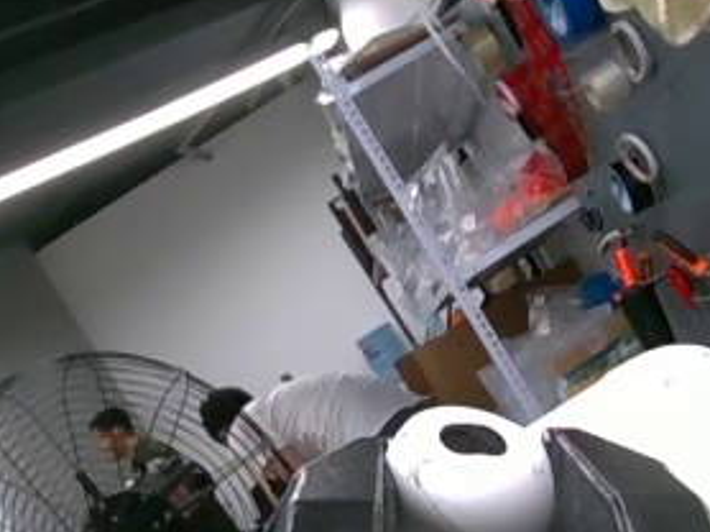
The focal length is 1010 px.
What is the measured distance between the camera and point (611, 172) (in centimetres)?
151.3

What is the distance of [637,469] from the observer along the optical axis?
0.084 m

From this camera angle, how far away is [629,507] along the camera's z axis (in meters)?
0.077

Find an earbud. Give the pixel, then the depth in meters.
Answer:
(468, 477), 0.095 meters

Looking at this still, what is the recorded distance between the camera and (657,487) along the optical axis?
0.263 feet

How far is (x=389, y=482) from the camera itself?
8.9 cm

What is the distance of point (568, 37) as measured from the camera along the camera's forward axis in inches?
52.16
